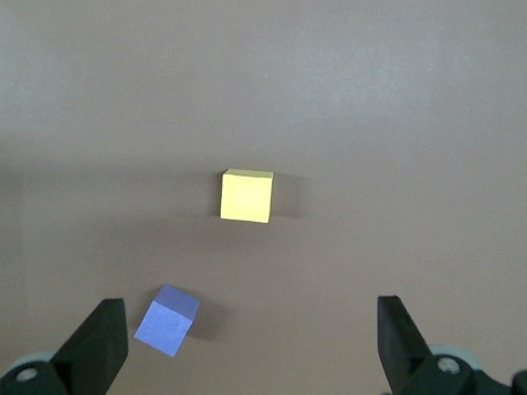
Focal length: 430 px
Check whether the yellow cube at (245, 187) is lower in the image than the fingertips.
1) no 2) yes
1
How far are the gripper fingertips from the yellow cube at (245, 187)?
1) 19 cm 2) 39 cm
2
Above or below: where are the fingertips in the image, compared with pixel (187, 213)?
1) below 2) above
1
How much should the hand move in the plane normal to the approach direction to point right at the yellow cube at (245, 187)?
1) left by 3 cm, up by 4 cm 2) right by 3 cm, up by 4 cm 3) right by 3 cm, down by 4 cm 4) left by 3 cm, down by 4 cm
4
